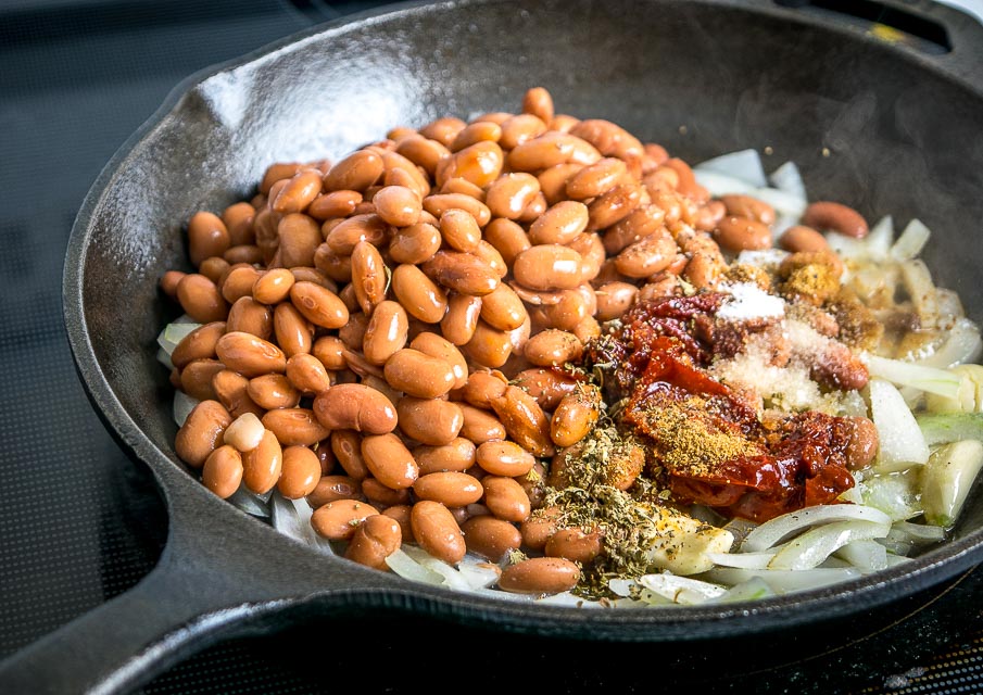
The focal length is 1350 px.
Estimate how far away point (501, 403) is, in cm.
25.0
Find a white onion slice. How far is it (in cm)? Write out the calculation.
Position in the image: (785, 577)
Endpoints: (705, 576), (859, 576)
Span in pixels = 859 - 705 = 154 px
Actual span ~ 2.7 cm
Depth = focal length * actual span / span in pixels = 1350 * 2.7 / 154 = 23.7 cm
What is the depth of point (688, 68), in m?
0.335
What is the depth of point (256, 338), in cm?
25.1
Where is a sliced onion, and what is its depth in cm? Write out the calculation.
Position in the image: (805, 521)
Endpoints: (744, 539), (879, 509)
Span in pixels = sqrt((879 - 744)**2 + (539 - 509)**2) = 138 px
Actual span ~ 2.5 cm
Depth = focal length * actual span / span in pixels = 1350 * 2.5 / 138 = 24.5 cm
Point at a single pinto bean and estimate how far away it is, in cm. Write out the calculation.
Position in the image: (355, 409)
Endpoints: (314, 402), (395, 416)
Span in pixels = sqrt((395 - 314)**2 + (416 - 402)**2) = 82 px
Actual span ~ 1.5 cm
Depth = focal length * actual span / span in pixels = 1350 * 1.5 / 82 = 24.7 cm
